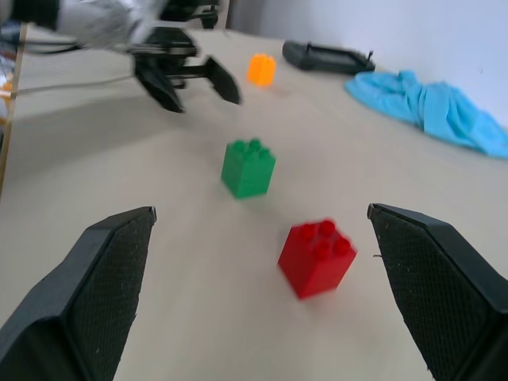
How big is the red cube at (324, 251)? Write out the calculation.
Real size ≈ 5.0 cm
Opposite edges: (285, 275), (346, 238)
Size in pixels = √((346 - 285)² + (275 - 238)²) = 71 px
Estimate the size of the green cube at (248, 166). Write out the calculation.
Real size ≈ 5.2 cm
Opposite edges: (242, 198), (254, 139)
Size in pixels = √((254 - 242)² + (198 - 139)²) = 60 px
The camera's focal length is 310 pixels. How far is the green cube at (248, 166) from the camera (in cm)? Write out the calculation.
Distance from the camera = focal length · real size / size in pixels = 310 · 5.2 / 60 = 26.9 cm
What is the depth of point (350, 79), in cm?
66.2
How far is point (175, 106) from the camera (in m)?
0.337
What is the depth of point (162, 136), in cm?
32.7
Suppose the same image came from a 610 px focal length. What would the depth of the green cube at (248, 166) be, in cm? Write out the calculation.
Distance from the camera = focal length · real size / size in pixels = 610 · 5.2 / 60 = 52.9 cm
